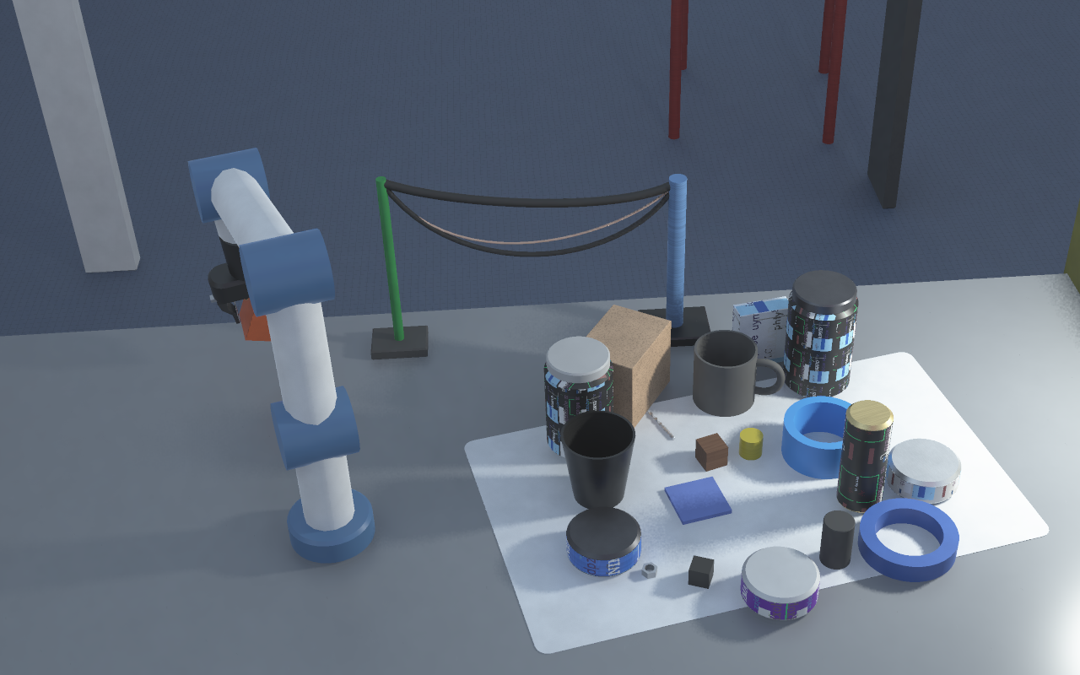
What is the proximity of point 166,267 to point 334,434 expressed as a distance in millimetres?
1812

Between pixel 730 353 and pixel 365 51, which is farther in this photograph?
pixel 365 51

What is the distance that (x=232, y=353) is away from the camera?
2005 millimetres

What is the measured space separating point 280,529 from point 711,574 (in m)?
0.509

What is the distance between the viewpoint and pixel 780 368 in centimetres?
183.5

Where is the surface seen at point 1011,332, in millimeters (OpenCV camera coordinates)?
(638, -6, 1979)

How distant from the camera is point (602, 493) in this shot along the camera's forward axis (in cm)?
170.8

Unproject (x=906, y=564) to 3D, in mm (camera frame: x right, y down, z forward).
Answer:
(404, 251, 1610)

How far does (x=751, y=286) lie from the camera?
3.132 metres

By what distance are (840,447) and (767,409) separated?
0.155m

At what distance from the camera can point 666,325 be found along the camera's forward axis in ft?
6.078

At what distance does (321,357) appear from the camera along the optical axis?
1.546 meters

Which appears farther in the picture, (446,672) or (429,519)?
(429,519)

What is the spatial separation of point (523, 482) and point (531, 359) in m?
0.243

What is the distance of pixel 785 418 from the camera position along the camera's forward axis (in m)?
1.778

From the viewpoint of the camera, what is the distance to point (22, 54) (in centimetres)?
417.6
